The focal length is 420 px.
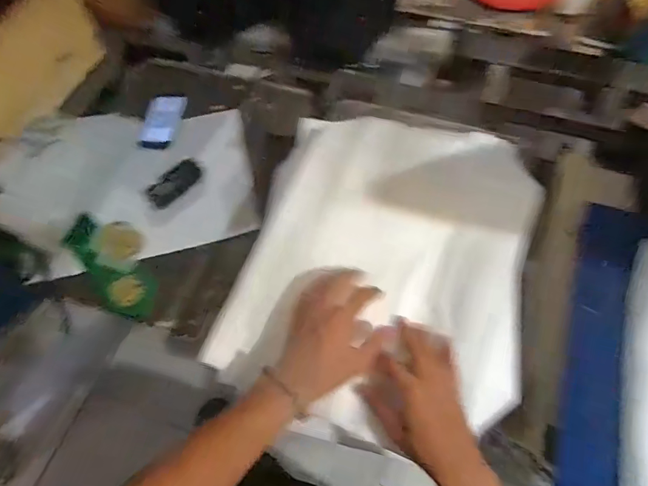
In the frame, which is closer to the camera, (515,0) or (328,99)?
(328,99)

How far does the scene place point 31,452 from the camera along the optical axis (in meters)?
1.274

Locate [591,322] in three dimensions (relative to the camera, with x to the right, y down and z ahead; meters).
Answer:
(0.353, 0.105, 0.558)

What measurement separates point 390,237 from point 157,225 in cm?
41.4

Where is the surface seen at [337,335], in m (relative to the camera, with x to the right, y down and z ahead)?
(0.014, 0.097, 0.442)

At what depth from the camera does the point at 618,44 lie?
3.131 feet

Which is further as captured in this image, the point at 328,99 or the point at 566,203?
the point at 328,99

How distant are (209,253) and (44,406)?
41.31 inches

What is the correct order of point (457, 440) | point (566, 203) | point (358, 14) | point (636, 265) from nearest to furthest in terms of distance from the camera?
point (457, 440)
point (636, 265)
point (566, 203)
point (358, 14)

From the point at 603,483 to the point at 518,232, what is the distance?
0.970 ft

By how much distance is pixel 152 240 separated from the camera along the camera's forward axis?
2.401 feet

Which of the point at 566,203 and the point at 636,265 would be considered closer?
the point at 636,265

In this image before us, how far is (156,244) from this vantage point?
2.399 feet

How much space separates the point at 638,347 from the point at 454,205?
10.91 inches

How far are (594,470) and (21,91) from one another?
114.0 centimetres

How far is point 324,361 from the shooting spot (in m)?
0.428

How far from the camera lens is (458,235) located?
22.52 inches

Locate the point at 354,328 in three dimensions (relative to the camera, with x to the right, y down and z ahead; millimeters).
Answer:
(33, 91, 447)

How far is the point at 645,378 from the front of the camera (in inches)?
19.42

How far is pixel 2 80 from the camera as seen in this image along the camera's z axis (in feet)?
2.698

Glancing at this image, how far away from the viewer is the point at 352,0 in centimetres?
82.4

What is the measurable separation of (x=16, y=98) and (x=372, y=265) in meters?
0.804

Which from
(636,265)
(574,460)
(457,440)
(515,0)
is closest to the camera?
(457,440)
